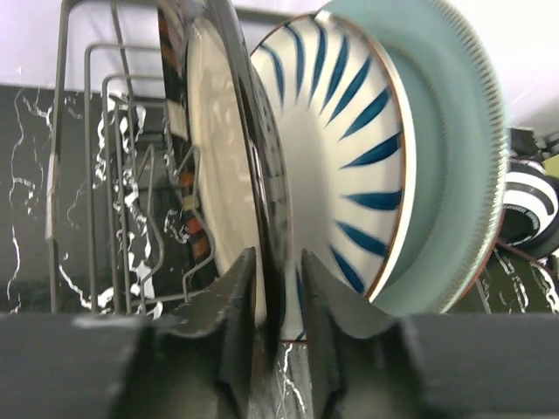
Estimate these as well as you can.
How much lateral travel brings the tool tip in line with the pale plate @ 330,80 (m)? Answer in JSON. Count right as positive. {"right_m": 0.028}
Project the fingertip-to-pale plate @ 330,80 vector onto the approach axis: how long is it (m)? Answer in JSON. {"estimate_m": 0.094}
